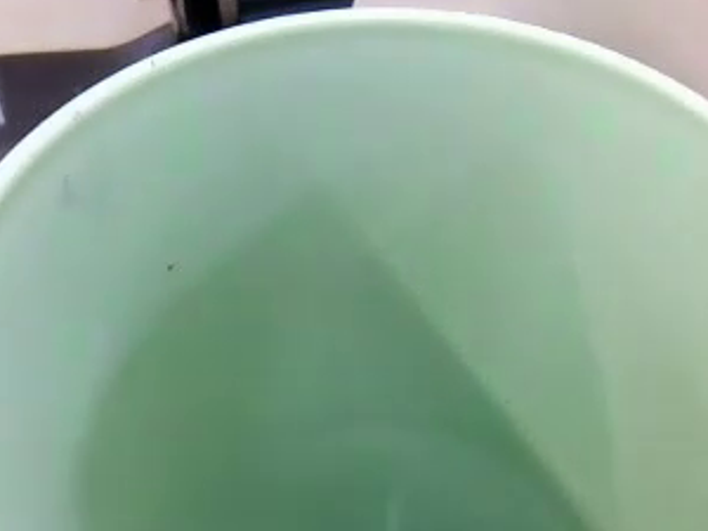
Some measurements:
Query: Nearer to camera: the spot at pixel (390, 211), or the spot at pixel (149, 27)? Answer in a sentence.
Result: The spot at pixel (390, 211) is closest.
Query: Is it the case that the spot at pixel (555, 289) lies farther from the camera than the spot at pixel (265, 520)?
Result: no
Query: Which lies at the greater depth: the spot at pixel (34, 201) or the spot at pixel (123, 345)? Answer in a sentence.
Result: The spot at pixel (123, 345) sits farther back.
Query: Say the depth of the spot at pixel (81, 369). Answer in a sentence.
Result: It's 11.1 centimetres away.
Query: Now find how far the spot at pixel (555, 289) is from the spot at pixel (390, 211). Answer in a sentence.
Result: I'd say 2.8 centimetres.
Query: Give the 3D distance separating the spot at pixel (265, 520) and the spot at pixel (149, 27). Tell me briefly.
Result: Roughly 31.5 centimetres.
